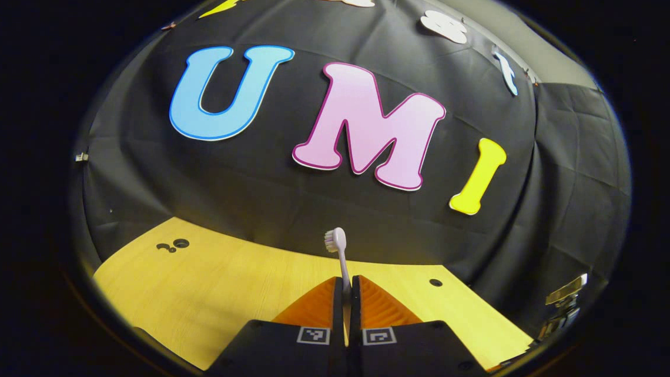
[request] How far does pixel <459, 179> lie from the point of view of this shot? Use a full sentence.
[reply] The camera is separated from pixel <459, 179> by 50.2 centimetres.
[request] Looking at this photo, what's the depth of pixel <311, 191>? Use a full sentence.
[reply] Looking through the camera, pixel <311, 191> is about 48.4 centimetres away.
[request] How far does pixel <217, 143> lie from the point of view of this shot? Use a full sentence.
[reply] The estimated depth of pixel <217, 143> from the camera is 40.4 centimetres.
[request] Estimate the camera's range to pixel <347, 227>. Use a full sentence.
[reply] The distance between the lens and pixel <347, 227> is 52.7 centimetres.
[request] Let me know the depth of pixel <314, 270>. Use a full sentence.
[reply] Looking through the camera, pixel <314, 270> is about 49.4 centimetres away.
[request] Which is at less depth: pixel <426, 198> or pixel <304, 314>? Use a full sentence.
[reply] Depth-wise, of pixel <426, 198> and pixel <304, 314>, the nearer is pixel <304, 314>.
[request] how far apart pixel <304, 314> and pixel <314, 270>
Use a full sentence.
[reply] Between pixel <304, 314> and pixel <314, 270>, the distance is 45.6 centimetres.
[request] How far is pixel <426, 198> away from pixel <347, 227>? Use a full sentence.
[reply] The estimated distance from pixel <347, 227> to pixel <426, 198> is 25.7 centimetres.
